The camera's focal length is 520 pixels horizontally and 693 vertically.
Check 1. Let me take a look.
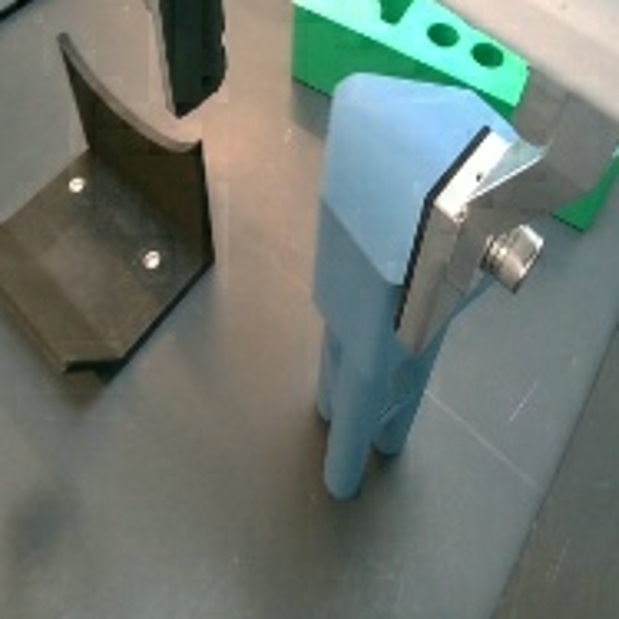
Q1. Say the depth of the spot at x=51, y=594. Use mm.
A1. ~235 mm

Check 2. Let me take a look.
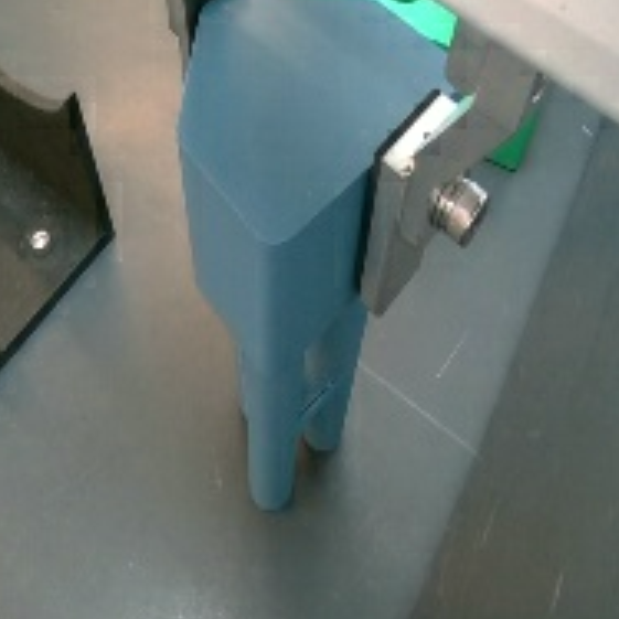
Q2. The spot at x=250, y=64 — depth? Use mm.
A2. ~125 mm

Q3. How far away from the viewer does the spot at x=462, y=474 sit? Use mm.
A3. ~237 mm

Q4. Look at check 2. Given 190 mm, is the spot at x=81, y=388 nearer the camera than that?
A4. No

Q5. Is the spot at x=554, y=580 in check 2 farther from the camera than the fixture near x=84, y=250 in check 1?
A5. No

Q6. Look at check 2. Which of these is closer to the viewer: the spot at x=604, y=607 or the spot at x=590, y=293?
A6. The spot at x=604, y=607

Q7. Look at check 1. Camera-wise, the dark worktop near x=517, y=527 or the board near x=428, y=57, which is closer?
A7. The dark worktop

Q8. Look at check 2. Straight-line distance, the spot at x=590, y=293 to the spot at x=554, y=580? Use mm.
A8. ~114 mm

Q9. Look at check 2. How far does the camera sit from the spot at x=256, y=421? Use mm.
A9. ~170 mm

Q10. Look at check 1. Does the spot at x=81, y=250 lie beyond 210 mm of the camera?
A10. Yes

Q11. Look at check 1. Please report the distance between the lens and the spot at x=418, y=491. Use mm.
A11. ~267 mm

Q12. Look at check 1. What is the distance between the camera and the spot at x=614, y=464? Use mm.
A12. ~249 mm

